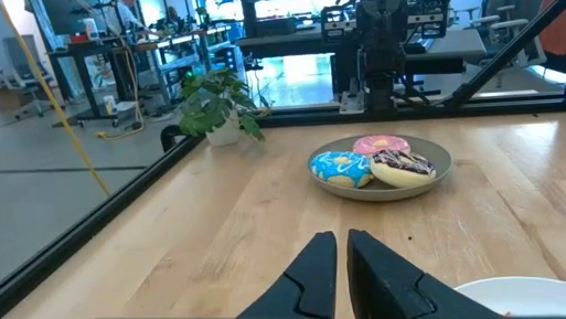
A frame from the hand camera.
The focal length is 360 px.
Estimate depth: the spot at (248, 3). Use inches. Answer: About 47.3 inches.
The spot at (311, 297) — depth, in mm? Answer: About 63 millimeters.
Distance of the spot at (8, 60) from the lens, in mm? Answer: About 4727 millimeters.
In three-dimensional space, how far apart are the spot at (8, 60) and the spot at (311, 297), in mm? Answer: About 5939 millimeters.
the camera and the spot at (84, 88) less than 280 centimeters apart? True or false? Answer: False.
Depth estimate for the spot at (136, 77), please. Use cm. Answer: About 387.6 centimeters.
